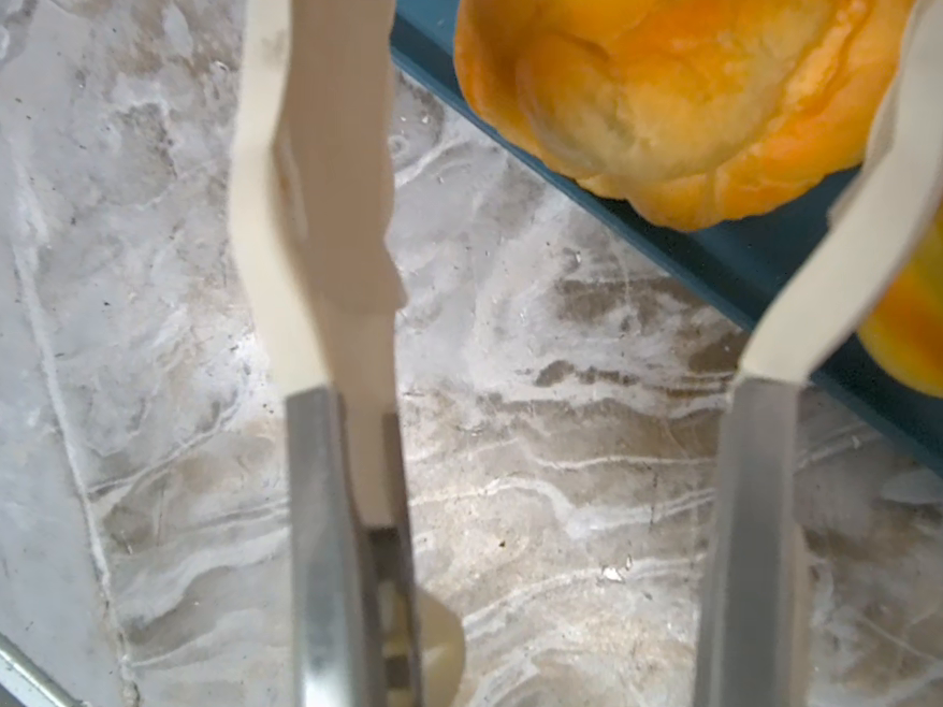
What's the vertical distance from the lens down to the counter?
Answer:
6.9 inches
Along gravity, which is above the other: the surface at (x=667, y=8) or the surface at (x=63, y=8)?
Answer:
the surface at (x=667, y=8)
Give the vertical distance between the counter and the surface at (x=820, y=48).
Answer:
1.9 inches
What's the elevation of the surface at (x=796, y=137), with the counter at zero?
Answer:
1.7 inches
